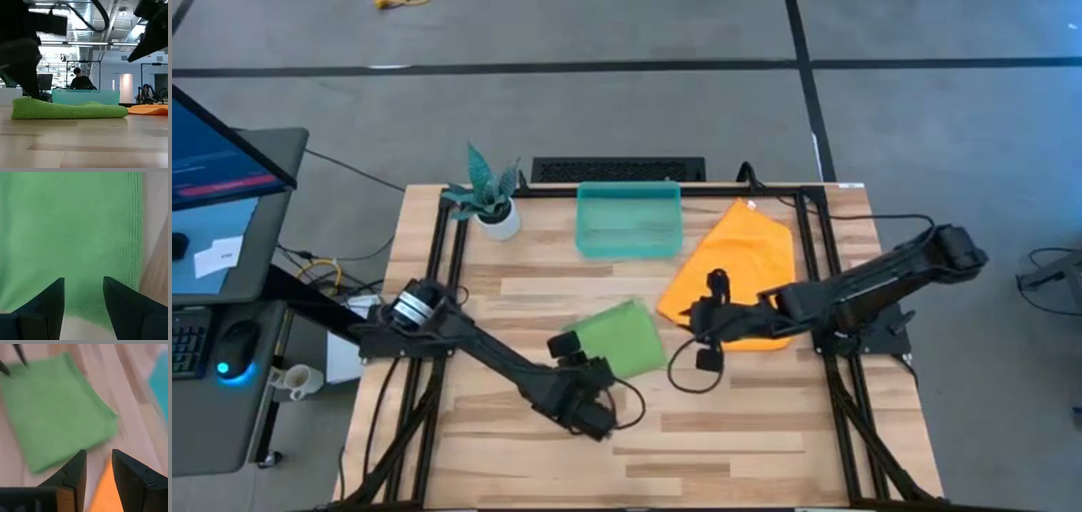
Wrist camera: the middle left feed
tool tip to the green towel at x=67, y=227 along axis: 6 cm
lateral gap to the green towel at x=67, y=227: 1 cm to the left
